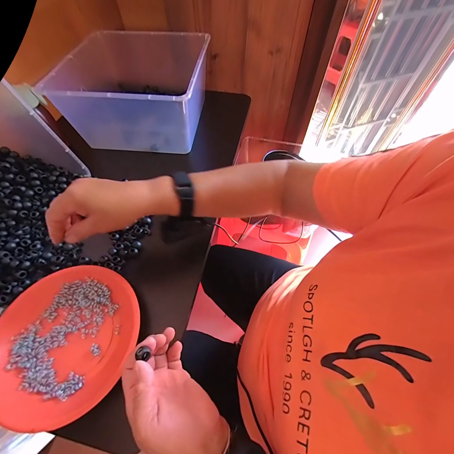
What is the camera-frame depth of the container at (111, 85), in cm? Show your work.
Edges: (33, 89), (204, 89)
Actual span parallel to the image plane ≈ 41.9 cm
Apparent span = 204 − 33 = 171 px
Focal length ≈ 230 px
Distance = focal length × actual span / apparent span = 230 × 41.9 / 171 = 56.4 cm
